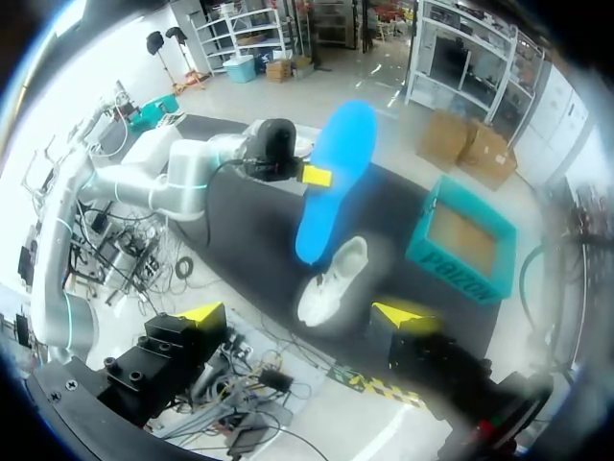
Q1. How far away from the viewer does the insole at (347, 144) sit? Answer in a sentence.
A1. The insole at (347, 144) is at a depth of 9.5 inches.

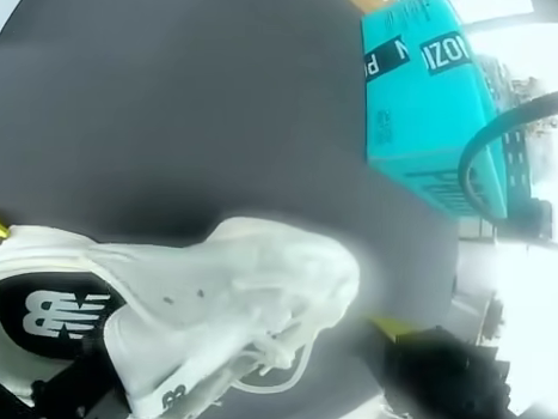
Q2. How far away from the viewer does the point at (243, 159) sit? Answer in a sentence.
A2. The point at (243, 159) is at a depth of 8.1 inches.

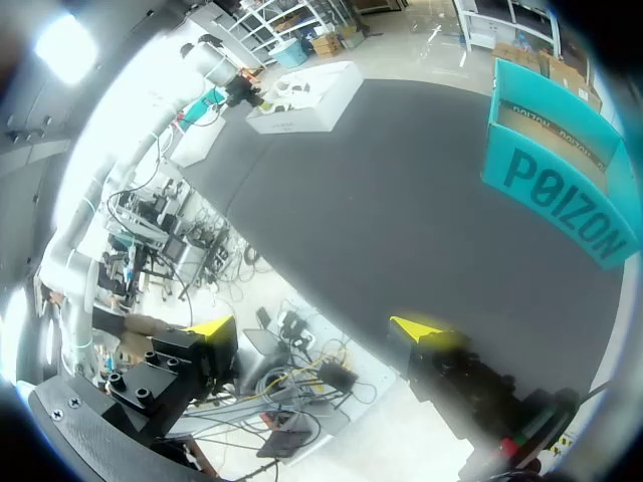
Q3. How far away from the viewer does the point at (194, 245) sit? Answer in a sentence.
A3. The point at (194, 245) is at a depth of 71.6 inches.

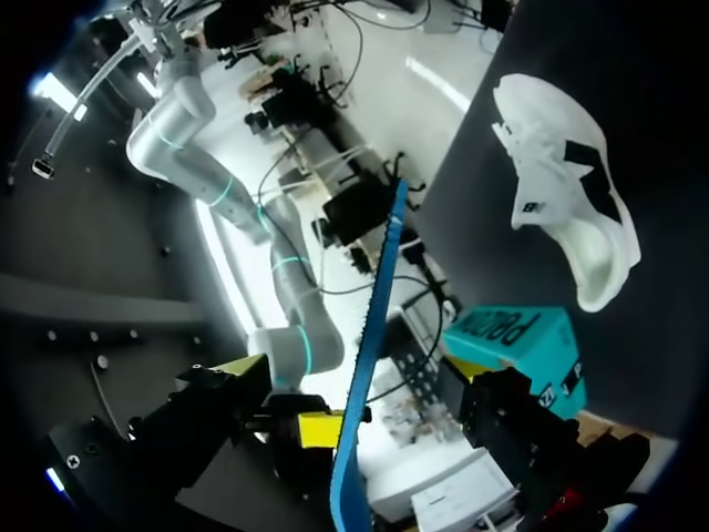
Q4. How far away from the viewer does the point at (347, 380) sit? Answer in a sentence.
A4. The point at (347, 380) is at a depth of 116.0 inches.

